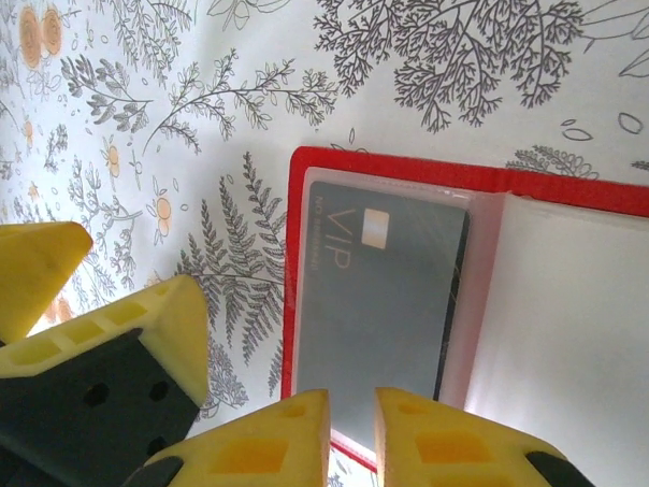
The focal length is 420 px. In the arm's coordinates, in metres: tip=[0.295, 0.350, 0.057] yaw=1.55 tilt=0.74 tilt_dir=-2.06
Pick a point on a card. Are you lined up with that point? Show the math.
Card: at (383, 260)
Spot straight below the gripper: (427, 360)
Gap right in the image ≈ -0.014 m
Gap up in the image ≈ 0.028 m
Image right, in the arm's axes = (cos(yaw), sin(yaw)) = (cos(1.55), sin(1.55)) = (0.021, 1.000)
Image up, in the arm's axes = (-sin(yaw), cos(yaw)) = (-1.000, 0.021)
Move = gap right × image right + gap up × image up = -0.014 × (0.021, 1.000) + 0.028 × (-1.000, 0.021) = (-0.028, -0.013) m
New position = tip + move = (0.295, 0.350) + (-0.028, -0.013) = (0.267, 0.337) m
Length of the move = √((-0.028)² + (-0.013)²) = 0.031 m
Lined up (within 0.02 m)? 0.031 ≥ 0.02, so no
